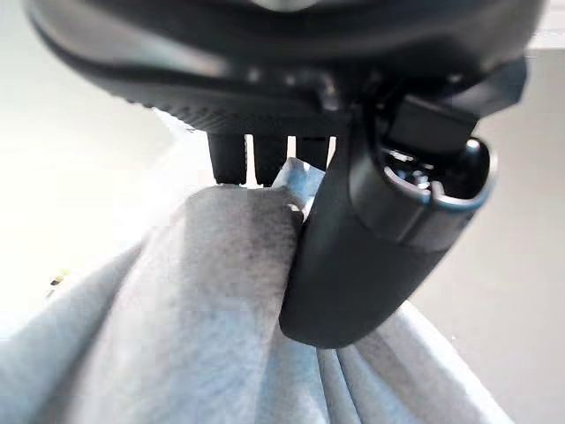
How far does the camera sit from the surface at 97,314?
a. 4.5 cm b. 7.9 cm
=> b
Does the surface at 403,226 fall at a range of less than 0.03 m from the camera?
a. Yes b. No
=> b
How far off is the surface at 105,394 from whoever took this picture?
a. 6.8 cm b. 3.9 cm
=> a
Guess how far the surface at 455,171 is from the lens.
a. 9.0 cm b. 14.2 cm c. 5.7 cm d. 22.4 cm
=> c
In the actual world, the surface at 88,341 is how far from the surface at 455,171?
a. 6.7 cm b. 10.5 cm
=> b
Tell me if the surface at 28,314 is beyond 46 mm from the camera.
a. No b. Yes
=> b
